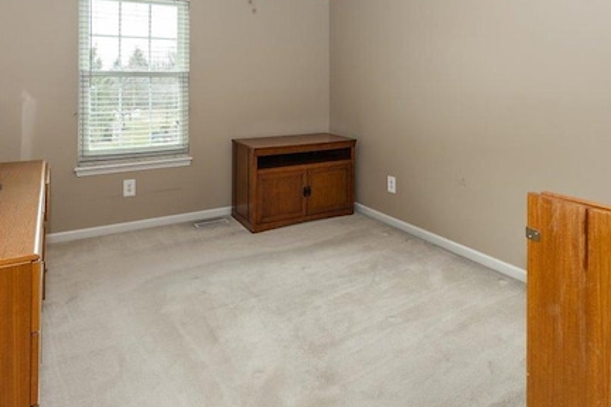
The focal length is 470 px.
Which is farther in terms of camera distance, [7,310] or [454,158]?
[454,158]

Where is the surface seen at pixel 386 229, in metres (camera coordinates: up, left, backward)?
(-0.22, -0.65, -3.97)

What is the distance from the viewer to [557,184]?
2844 millimetres

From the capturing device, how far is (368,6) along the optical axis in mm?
4019

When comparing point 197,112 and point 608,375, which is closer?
point 608,375

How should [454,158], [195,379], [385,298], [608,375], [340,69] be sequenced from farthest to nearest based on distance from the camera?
[340,69] > [454,158] > [385,298] > [195,379] > [608,375]

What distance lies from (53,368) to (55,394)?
7.7 inches

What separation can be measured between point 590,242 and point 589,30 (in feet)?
6.72

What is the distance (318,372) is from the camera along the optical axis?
196cm

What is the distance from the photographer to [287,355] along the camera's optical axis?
2.07 metres

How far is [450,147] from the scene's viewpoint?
348cm

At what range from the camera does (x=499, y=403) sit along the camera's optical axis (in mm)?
1827

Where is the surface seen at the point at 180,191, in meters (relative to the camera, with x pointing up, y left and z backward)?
(0.10, 1.07, -3.91)

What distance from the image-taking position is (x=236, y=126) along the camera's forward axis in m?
4.11

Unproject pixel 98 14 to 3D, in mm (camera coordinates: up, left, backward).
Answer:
(1385, 1523, -3340)

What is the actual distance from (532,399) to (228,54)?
3.49 m

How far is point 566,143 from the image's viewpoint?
2.78 metres

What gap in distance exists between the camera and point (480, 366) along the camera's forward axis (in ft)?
6.76

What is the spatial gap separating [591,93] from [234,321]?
2184 mm

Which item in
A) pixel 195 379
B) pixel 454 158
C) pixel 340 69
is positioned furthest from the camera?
pixel 340 69

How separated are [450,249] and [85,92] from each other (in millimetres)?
2909

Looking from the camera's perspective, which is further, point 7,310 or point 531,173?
point 531,173

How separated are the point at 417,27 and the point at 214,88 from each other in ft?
5.38
